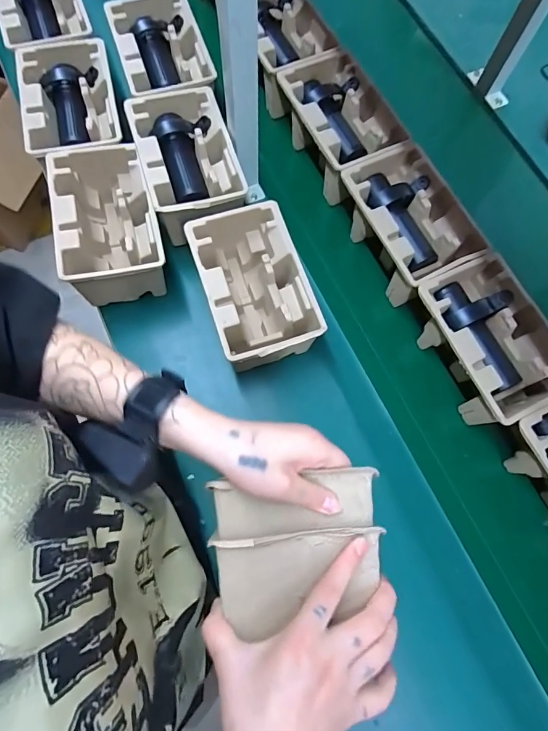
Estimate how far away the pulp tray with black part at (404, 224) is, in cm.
65.8
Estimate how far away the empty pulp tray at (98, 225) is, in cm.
63.4
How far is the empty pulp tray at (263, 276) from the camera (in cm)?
61.8
